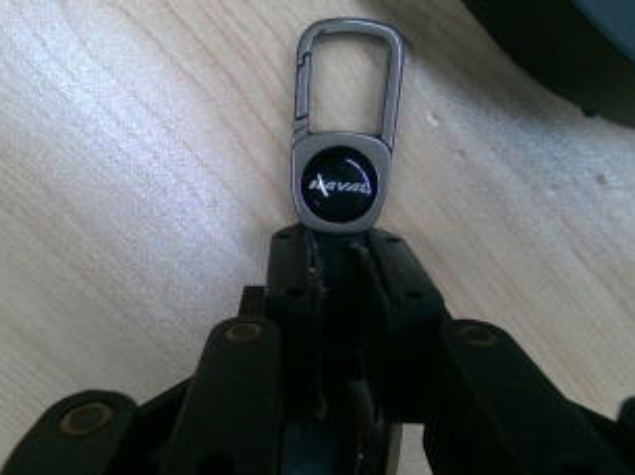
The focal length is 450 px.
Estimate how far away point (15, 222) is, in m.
0.11
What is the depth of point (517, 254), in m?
0.11
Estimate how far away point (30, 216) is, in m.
0.11
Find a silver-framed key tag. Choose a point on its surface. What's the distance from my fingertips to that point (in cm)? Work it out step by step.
Where the fingertips would meet: pixel (331, 275), depth ≈ 11.2 cm
Silver-framed key tag: pixel (341, 160), depth ≈ 8.0 cm
Forward = object depth - fingertip depth = 8.0 - 11.2 = -3.2 cm
Right of the fingertips ≈ -0.1 cm
Down from the fingertips ≈ -2.2 cm
Straight-line distance = √(forward² + right² + down²) = √((-3.2)² + (-0.1)² + (-2.2)²) = 3.9 cm
